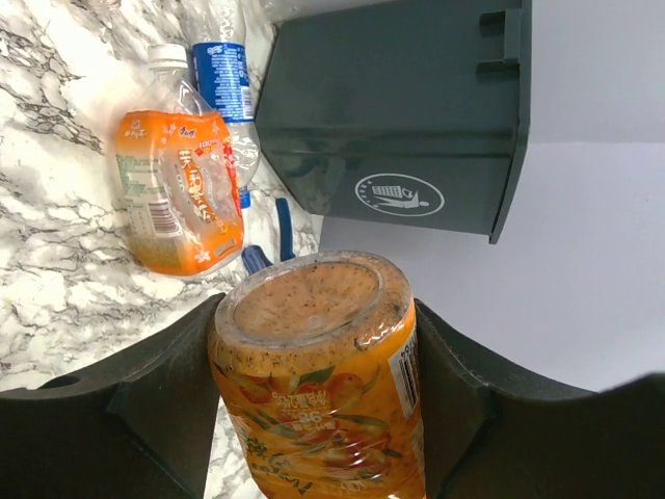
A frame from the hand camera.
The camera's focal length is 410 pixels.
nearest to cam (point (213, 202)|point (478, 298)): Point (213, 202)
point (171, 436) observed depth: 93 millimetres
point (410, 34) observed depth: 515 millimetres
point (613, 53) minus point (166, 301) depth: 201 millimetres
point (273, 376) depth (from camera): 100 millimetres
